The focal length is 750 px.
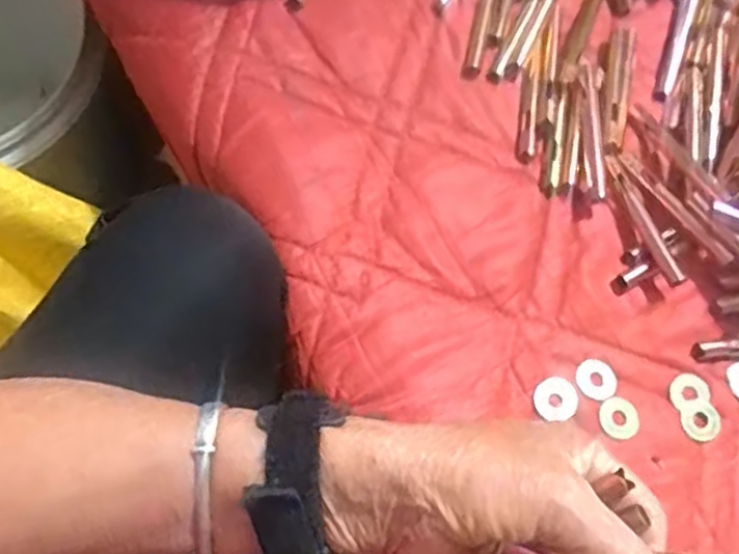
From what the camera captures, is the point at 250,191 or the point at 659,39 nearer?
the point at 250,191

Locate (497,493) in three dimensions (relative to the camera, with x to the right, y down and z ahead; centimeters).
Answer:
(4.6, 7.7, 27.0)

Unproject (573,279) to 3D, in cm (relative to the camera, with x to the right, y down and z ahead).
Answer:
(11.5, 0.1, 42.9)

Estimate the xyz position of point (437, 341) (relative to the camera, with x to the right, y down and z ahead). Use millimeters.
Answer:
(36, 34, 401)

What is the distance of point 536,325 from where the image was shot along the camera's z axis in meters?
0.418

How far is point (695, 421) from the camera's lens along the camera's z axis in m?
0.408

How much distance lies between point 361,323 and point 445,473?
13.6 centimetres

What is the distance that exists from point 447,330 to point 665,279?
0.128 meters

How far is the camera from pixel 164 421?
0.299 meters

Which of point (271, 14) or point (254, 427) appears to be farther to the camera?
point (271, 14)

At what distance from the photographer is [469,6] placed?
475 millimetres

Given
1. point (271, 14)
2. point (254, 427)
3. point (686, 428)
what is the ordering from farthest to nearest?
point (271, 14)
point (686, 428)
point (254, 427)

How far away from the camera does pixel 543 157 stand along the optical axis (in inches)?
17.67

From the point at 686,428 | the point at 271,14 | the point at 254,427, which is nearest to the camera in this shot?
the point at 254,427

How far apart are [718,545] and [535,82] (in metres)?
0.274

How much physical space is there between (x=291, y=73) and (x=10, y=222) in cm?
22.0

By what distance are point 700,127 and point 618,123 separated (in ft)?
0.162

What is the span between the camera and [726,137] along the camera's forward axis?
0.445 metres

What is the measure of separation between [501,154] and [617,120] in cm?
7.1

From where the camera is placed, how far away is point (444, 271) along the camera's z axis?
0.422 metres

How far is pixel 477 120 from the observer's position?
1.483 ft

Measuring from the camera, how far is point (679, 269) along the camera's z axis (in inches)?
16.86

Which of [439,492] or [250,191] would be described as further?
[250,191]
